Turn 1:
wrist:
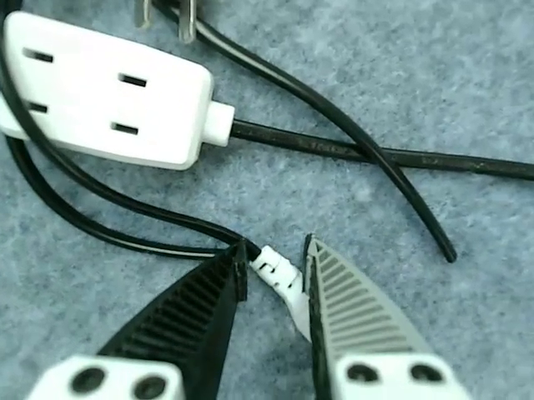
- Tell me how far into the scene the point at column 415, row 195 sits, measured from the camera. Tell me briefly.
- That's 4.6 inches.
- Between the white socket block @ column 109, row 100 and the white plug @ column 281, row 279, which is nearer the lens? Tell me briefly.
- The white socket block, by the look of it.
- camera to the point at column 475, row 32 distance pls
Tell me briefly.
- Its depth is about 4.4 inches.
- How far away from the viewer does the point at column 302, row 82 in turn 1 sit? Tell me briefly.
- Maybe 4.3 inches.
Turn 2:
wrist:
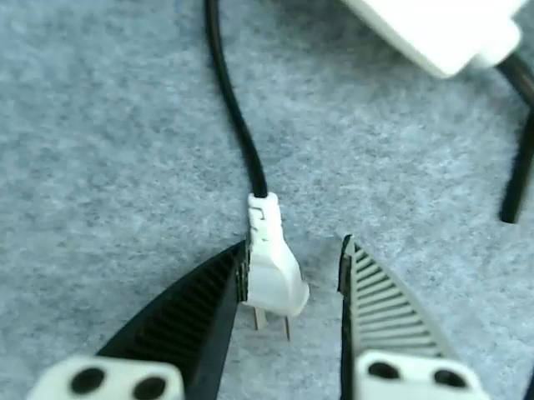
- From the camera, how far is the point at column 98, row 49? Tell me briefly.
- The camera is 3.6 inches from the point at column 98, row 49.
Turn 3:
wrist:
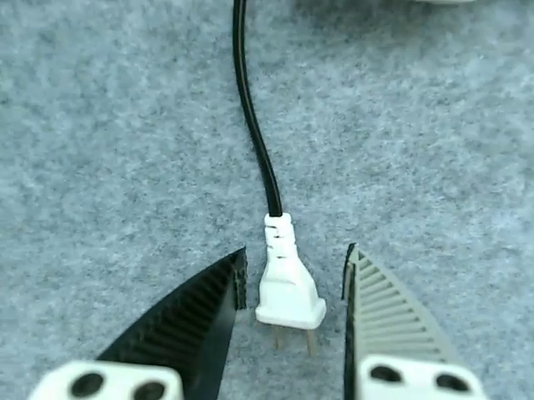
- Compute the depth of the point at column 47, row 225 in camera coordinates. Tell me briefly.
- The depth is 5.3 inches.
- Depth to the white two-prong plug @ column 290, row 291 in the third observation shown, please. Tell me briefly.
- I'd say 5.0 inches.
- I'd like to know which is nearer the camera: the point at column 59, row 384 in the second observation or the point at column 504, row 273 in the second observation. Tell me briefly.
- Closer: the point at column 59, row 384 in the second observation
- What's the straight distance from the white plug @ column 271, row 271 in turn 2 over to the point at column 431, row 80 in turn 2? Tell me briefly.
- Approximately 2.9 inches.
